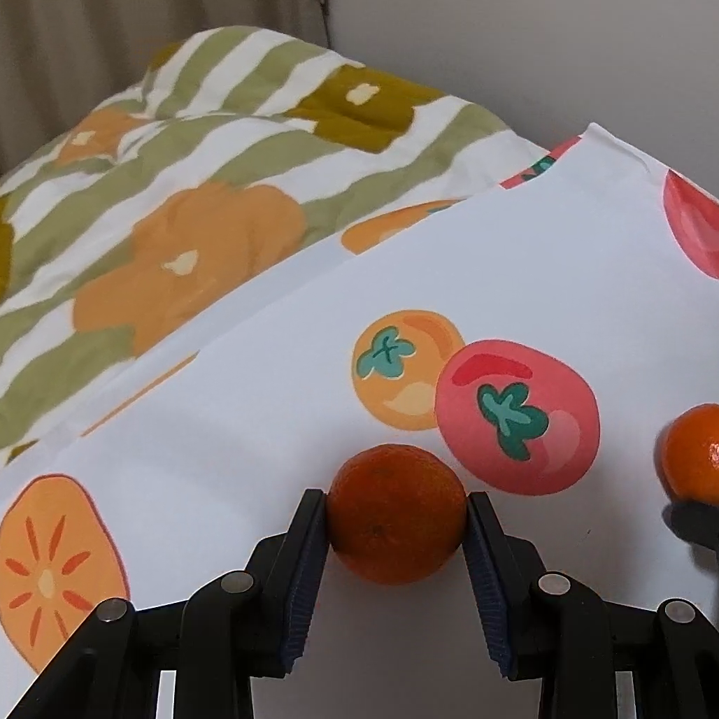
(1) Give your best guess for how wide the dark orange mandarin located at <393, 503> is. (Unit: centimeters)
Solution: 3.6 centimeters
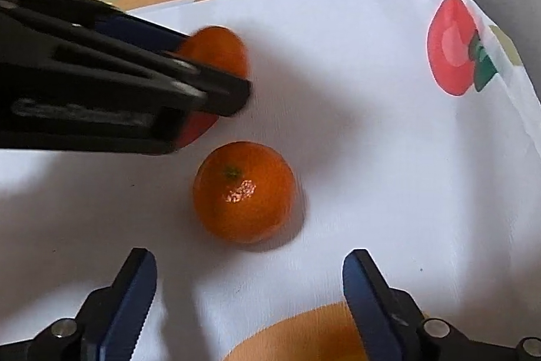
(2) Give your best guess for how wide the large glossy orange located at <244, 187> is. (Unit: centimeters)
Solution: 3.5 centimeters
